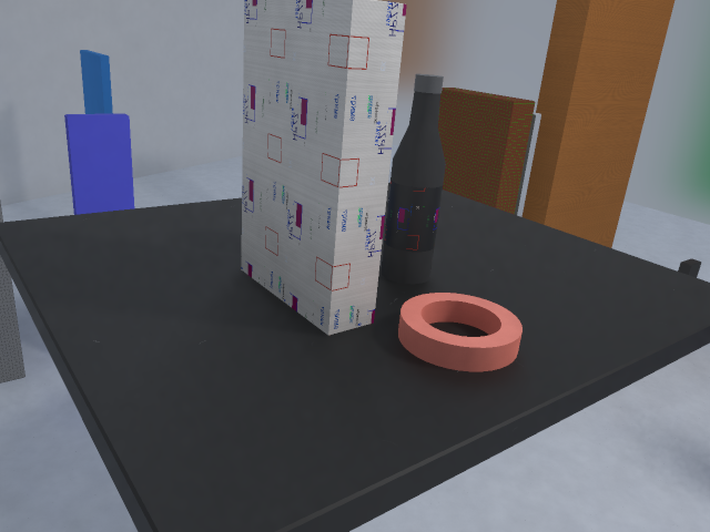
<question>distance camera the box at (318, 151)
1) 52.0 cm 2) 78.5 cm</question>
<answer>1</answer>
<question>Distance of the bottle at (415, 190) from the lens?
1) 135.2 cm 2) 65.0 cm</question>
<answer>2</answer>
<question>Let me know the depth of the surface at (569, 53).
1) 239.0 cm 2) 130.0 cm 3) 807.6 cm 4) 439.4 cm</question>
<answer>1</answer>
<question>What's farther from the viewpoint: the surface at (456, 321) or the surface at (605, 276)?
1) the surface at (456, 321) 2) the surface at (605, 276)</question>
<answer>2</answer>
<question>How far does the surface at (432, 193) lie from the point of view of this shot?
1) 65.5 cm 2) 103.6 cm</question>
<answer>1</answer>
